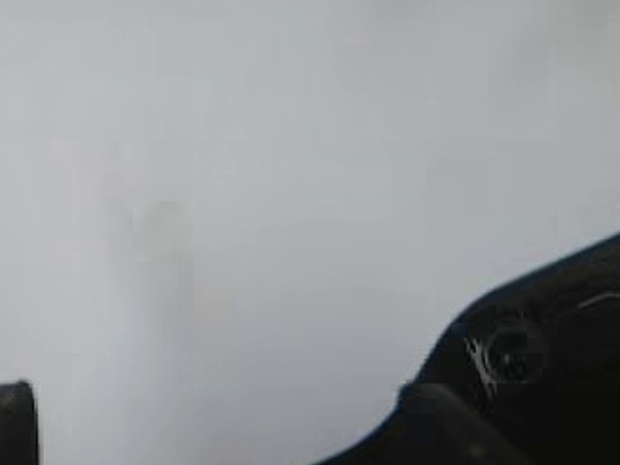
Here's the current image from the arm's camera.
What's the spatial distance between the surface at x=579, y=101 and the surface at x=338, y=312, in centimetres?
9.3
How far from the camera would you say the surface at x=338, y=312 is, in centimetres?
26.4
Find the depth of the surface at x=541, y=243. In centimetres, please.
27.3
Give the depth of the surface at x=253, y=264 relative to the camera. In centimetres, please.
26.4
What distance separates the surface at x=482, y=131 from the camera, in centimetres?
27.5
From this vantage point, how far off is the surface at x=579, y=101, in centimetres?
28.0
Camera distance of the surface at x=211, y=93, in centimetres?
26.9
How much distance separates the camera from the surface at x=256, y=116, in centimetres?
26.9
